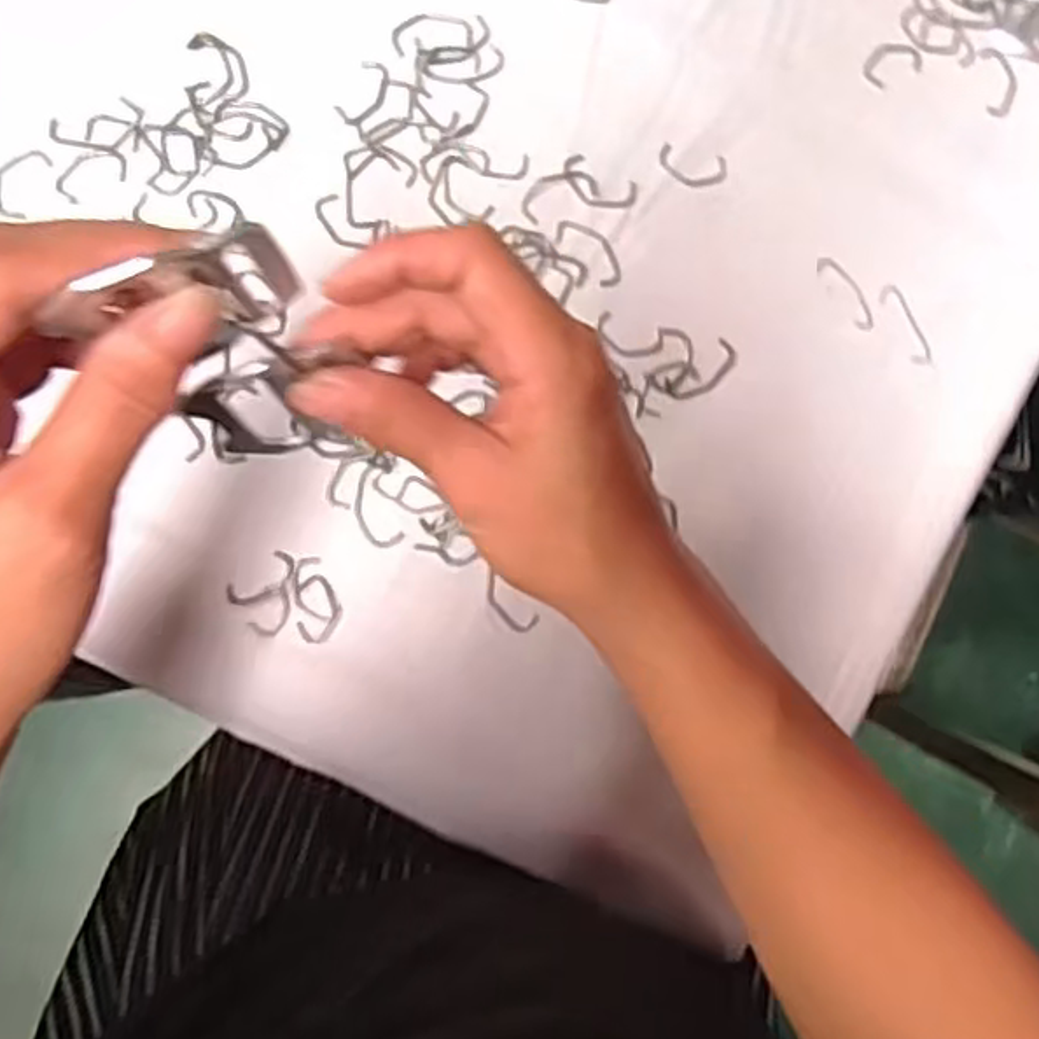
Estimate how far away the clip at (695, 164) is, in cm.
51.7
